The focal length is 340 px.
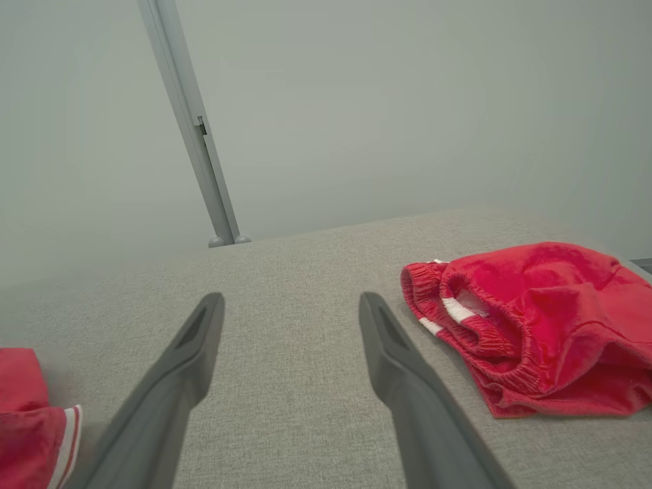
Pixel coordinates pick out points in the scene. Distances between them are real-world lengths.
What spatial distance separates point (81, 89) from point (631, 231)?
1199 mm

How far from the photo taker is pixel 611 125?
2.312 ft

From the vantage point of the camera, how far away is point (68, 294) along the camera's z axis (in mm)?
382

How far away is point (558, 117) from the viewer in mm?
691

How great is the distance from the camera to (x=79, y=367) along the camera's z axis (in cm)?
26.1

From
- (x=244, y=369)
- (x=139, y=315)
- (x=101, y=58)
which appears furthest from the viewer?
(x=101, y=58)

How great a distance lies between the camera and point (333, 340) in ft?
0.87

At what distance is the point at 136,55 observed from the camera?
592mm

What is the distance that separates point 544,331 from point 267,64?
589 millimetres

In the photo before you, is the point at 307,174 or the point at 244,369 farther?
the point at 307,174

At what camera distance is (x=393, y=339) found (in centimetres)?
8.6

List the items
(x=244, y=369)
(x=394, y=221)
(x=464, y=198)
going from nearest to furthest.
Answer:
(x=244, y=369)
(x=394, y=221)
(x=464, y=198)

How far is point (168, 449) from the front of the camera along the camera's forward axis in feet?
0.19

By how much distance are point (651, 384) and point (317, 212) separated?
0.61m

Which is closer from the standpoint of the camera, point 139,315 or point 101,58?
point 139,315

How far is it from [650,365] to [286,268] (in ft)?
0.95

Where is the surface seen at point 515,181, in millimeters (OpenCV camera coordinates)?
(386, -127, 749)

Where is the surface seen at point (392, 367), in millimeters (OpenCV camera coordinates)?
(15, 29, 79)

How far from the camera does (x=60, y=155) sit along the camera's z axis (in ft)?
2.15

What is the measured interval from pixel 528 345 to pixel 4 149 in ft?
3.10

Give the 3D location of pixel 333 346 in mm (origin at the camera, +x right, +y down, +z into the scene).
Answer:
(5, 80, 260)

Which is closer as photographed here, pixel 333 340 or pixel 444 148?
pixel 333 340

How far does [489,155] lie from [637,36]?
0.29 m
